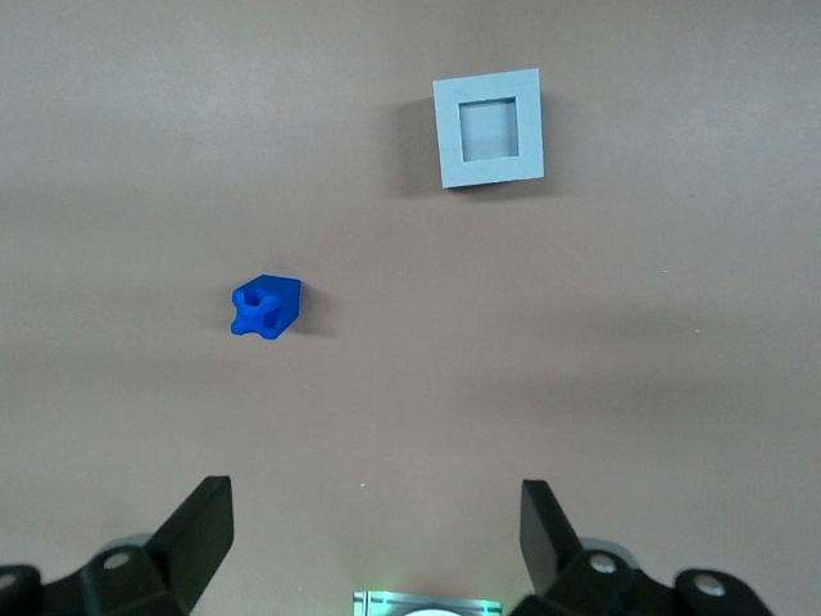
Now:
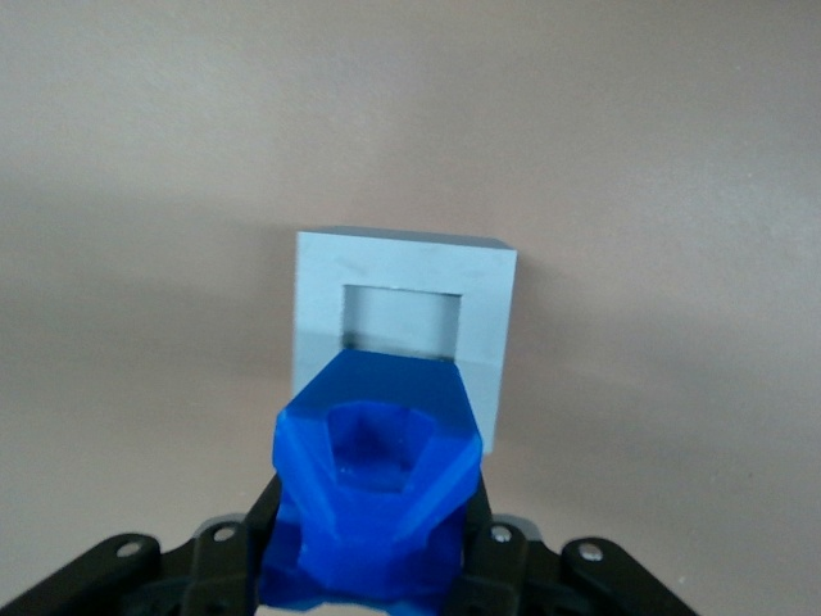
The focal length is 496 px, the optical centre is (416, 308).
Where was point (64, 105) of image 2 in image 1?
[270, 59]
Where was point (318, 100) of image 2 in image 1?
[411, 26]
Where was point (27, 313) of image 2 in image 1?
[261, 187]
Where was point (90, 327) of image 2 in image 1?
[299, 188]
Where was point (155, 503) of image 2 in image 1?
[350, 291]
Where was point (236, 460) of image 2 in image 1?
[394, 252]
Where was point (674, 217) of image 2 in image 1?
[620, 51]
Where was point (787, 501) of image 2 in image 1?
[718, 209]
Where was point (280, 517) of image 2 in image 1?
on the gripper
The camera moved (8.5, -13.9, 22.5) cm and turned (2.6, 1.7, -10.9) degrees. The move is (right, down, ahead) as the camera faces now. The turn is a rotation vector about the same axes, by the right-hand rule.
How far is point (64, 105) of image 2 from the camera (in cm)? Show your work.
In image 1: (270, 59)
Lens distortion: small
Without the rotation = (270, 59) rotated by (-2.6, -1.7, 10.9) degrees = (305, 61)
Disparity in x = 305 - 64 = 241 px
Pixels from centre = 305 - 416 = -111 px
Depth = (focal length * move right - pixels from centre * move ahead) / disparity = (496 * 8.5 - (-111) * 22.5) / 241 = (4216 - (-2497.5)) / 241 = 6713.5 / 241 = 27.9 cm
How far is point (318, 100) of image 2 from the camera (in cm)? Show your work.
In image 1: (411, 26)
Lens distortion: small
Without the rotation = (411, 26) rotated by (-2.6, -1.7, 10.9) degrees = (447, 58)
Disparity in x = 447 - 318 = 129 px
Pixels from centre = 447 - 416 = 31 px
Depth = (focal length * move right - pixels from centre * move ahead) / disparity = (496 * 8.5 - 31 * 22.5) / 129 = (4216 - 697.5) / 129 = 3518.5 / 129 = 27.3 cm
